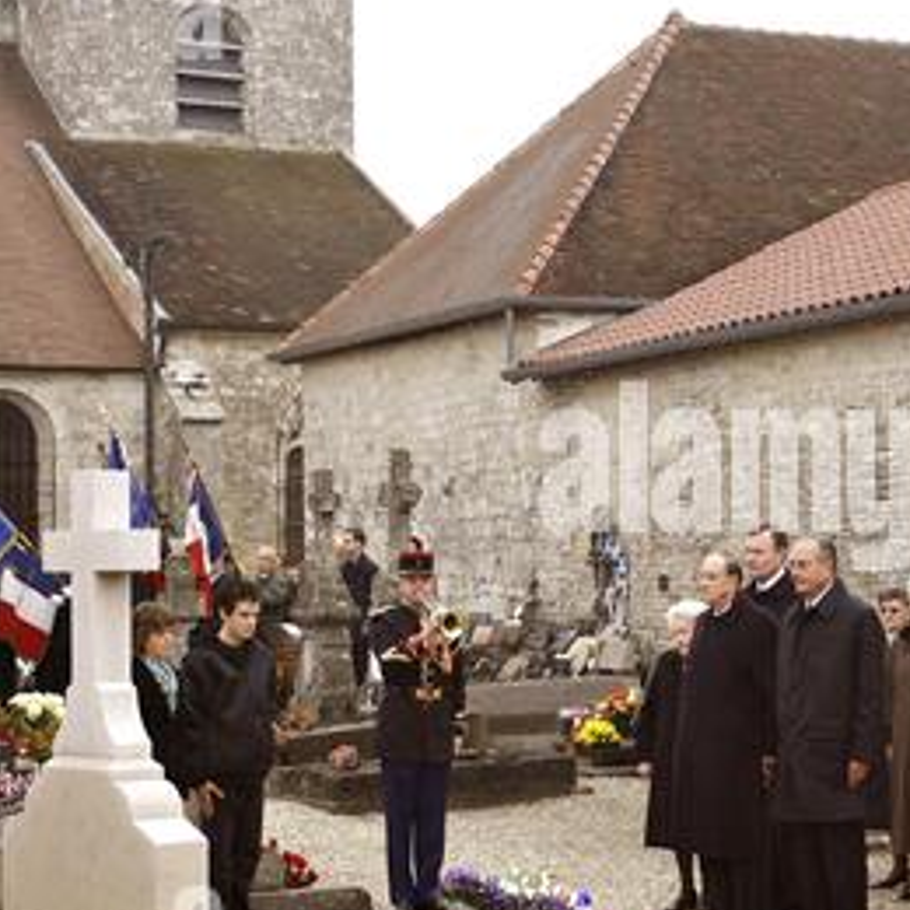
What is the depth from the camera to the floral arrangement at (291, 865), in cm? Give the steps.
Edge pixels: (256, 874), (318, 874)
Physical size across the view ≈ 25.8 cm
Size in the image = 318 - 256 = 62 px
Focal length ≈ 2500 px
Distance from the camera = focal length * physical size / size in the image = 2500 * 25.8 / 62 = 1040.3 cm
